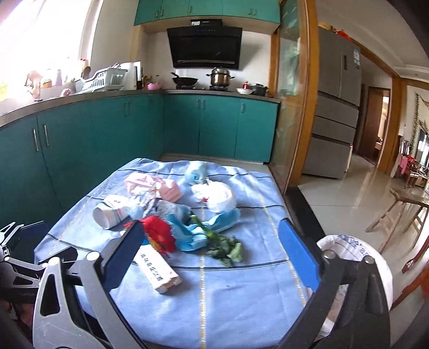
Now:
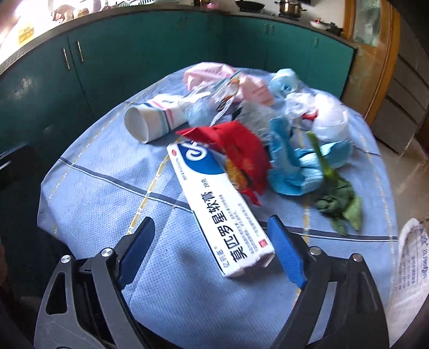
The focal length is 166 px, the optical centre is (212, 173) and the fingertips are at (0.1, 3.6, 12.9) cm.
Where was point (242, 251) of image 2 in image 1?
[161, 277]
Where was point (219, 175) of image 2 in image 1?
[148, 245]
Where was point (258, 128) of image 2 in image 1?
[167, 217]
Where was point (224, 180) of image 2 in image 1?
[150, 247]
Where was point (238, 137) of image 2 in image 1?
[154, 225]
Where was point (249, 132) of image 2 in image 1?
[161, 221]
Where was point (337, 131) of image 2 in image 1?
[224, 205]
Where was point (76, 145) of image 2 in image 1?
[58, 226]
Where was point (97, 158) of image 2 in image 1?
[76, 237]
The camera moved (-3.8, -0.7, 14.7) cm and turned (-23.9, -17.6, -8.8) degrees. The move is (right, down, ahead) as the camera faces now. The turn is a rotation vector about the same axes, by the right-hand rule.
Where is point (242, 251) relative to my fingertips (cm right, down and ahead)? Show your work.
Match in image 1: (161, 277)
Lens distortion: too large to triangulate
Estimated depth ≈ 10.1 cm
Right of the camera ≈ 2.0 cm
Down from the camera ≈ 5.2 cm
From the fingertips = (right, down, depth) − fingertips = (2.0, 5.2, 10.1) − (0.1, 3.6, 12.9) = (1.9, 1.6, -2.8) cm
If I closed now, would that point be between the fingertips? maybe
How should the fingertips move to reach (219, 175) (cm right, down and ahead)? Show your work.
Match in image 1: (148, 245)
Lens distortion: too large to triangulate
Estimated depth ≈ 14.2 cm
Right of the camera = (x − centre x) × depth ÷ focal length = (219 − 212) × 14.2 ÷ 166 = 0.6 cm
Down from the camera = (y − centre y) × depth ÷ focal length = (175 − 173) × 14.2 ÷ 166 = 0.2 cm
From the fingertips = (right, down, depth) − fingertips = (0.6, 0.2, 14.2) − (0.1, 3.6, 12.9) = (0.5, -3.4, 1.3) cm
If I closed now, would that point be between the fingertips? no
